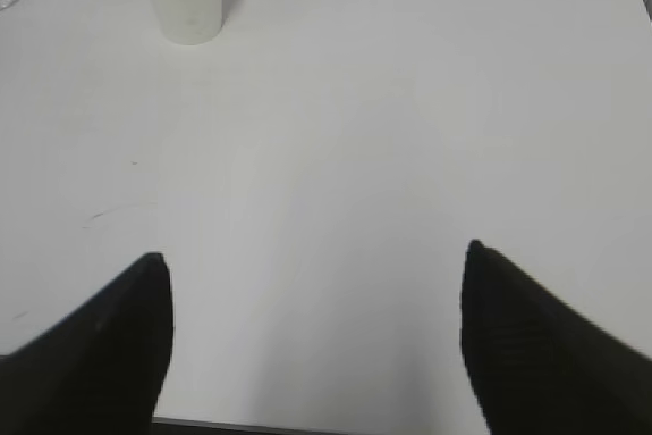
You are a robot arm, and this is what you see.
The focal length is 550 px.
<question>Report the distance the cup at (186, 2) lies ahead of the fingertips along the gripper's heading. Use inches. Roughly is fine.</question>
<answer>approximately 14 in</answer>
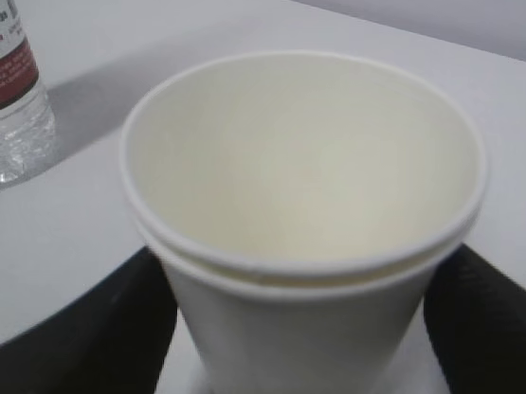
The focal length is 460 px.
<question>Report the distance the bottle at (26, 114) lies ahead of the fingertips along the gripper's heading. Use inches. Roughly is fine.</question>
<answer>approximately 4 in</answer>
